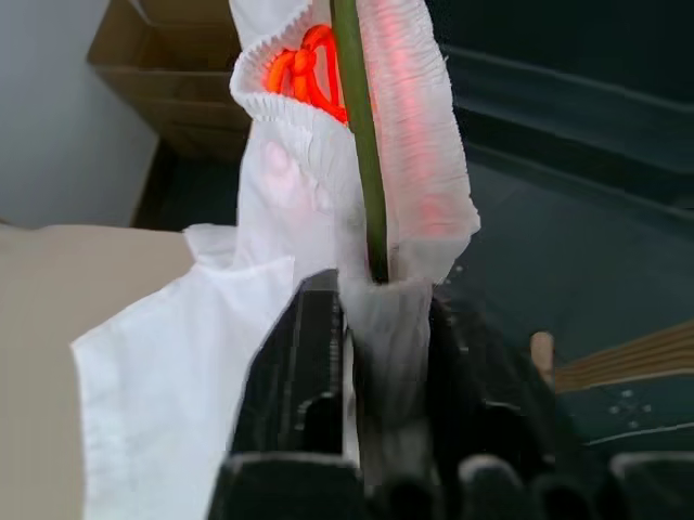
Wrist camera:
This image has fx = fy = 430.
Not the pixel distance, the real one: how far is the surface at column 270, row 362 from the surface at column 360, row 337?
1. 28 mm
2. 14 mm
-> 2
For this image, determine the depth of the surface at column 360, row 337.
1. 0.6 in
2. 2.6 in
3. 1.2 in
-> 2
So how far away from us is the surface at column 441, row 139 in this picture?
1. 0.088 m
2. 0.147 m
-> 1
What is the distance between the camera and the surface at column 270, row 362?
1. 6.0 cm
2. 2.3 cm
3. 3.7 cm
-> 1
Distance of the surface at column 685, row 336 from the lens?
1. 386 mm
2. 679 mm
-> 1
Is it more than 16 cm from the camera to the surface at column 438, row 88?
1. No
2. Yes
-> 1
